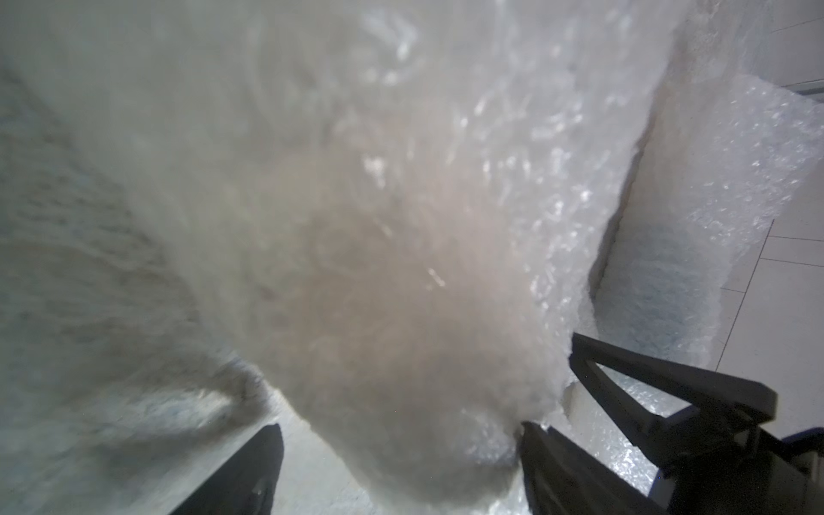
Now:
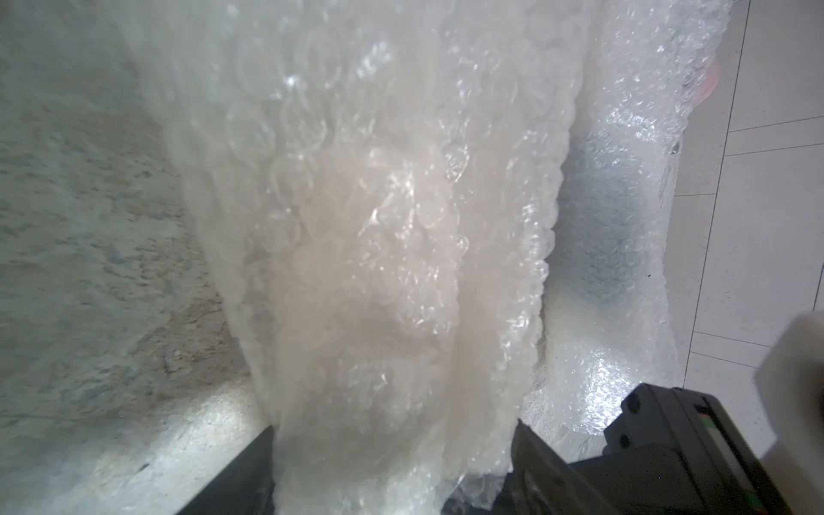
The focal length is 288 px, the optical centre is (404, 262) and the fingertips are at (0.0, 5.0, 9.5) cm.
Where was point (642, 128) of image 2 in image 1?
[718, 233]
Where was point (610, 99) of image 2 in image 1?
[694, 199]
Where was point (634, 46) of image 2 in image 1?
[730, 156]
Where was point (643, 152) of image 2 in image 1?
[714, 257]
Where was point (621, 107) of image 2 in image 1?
[704, 209]
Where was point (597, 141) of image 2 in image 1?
[672, 235]
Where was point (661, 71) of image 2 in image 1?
[751, 183]
